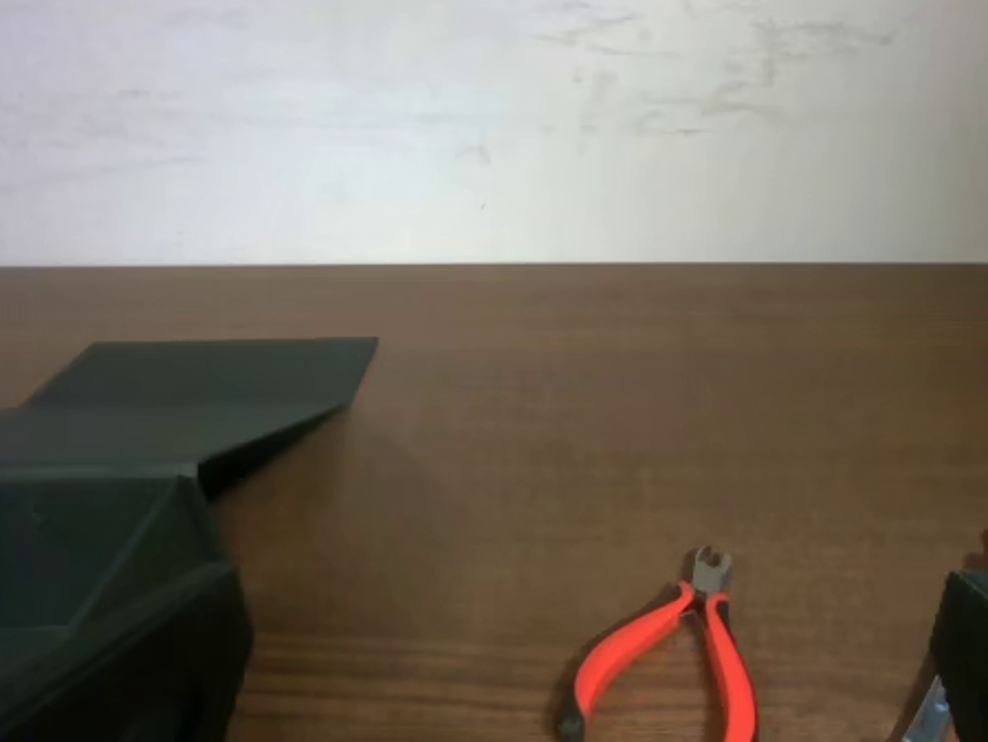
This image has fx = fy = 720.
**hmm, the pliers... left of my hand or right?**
My answer: right.

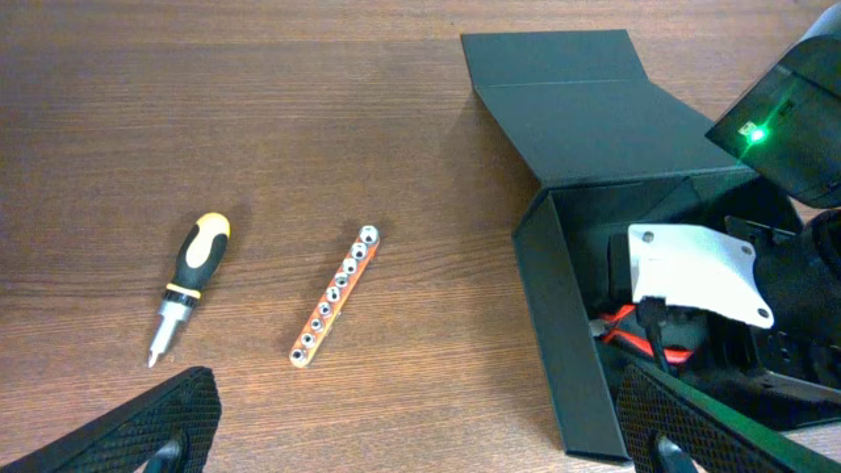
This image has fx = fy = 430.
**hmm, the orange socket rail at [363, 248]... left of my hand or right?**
My answer: left.

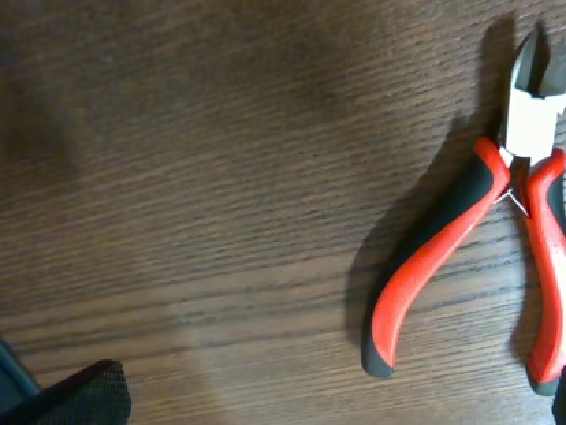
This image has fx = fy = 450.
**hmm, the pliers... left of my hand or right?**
My answer: right.

